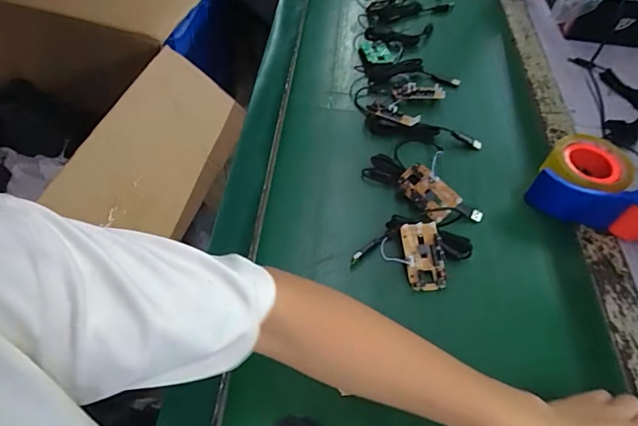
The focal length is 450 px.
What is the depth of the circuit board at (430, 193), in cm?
58.4
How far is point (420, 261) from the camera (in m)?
0.525
